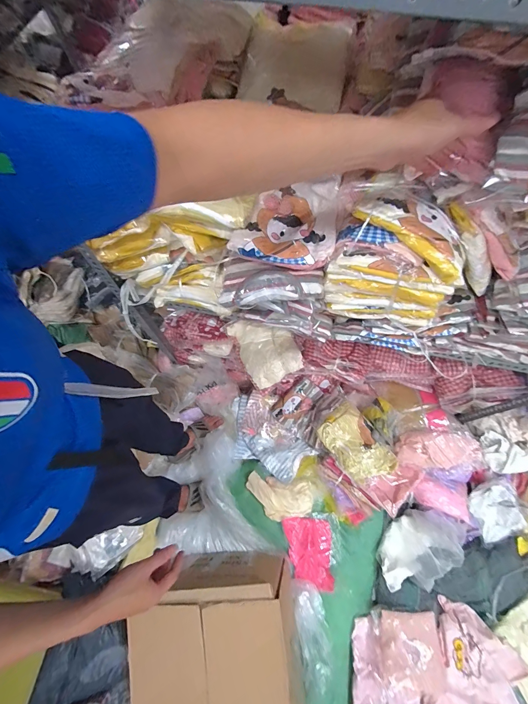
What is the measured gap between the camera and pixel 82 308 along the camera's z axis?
1709 millimetres

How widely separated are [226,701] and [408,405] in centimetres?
117.6

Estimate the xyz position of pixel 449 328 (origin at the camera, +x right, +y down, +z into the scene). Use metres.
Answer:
(0.412, -0.051, 0.667)

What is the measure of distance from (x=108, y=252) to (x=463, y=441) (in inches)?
49.83

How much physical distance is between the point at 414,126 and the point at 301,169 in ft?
0.446

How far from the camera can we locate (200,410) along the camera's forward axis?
1410 millimetres

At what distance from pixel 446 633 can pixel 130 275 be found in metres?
1.540

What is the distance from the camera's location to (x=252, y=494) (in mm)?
1184

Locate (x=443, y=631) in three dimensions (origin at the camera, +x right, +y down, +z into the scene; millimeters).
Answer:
(620, 965, 1036)

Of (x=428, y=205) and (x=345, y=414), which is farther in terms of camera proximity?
(x=345, y=414)

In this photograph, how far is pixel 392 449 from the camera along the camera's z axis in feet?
3.682

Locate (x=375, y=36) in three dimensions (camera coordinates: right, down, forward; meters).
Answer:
(0.212, -0.599, 0.570)

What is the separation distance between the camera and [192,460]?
1319mm

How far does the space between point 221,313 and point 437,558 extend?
1.129 metres

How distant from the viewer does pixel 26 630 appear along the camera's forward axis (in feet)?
1.266

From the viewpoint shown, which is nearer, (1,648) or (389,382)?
(1,648)

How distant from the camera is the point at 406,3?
0.251m

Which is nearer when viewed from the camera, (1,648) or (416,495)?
(1,648)

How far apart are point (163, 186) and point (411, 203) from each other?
15.42 inches

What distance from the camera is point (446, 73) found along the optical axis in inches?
18.17

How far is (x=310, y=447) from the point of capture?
4.070 feet
